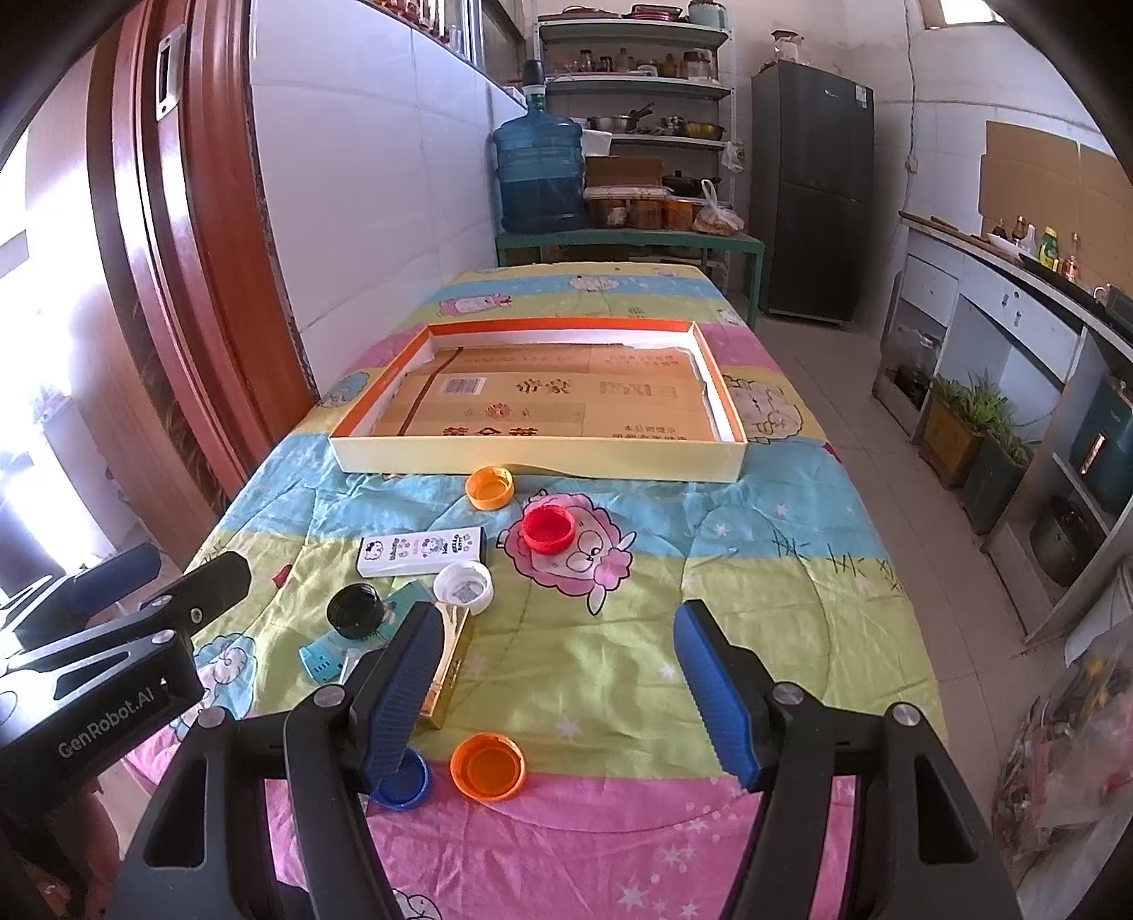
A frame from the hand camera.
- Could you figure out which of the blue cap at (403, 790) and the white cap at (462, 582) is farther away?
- The white cap is farther.
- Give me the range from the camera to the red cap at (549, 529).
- About 25.5 cm.
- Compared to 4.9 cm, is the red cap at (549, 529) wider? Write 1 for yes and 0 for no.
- 0
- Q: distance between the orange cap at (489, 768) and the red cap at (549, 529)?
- My estimate is 13.9 cm.
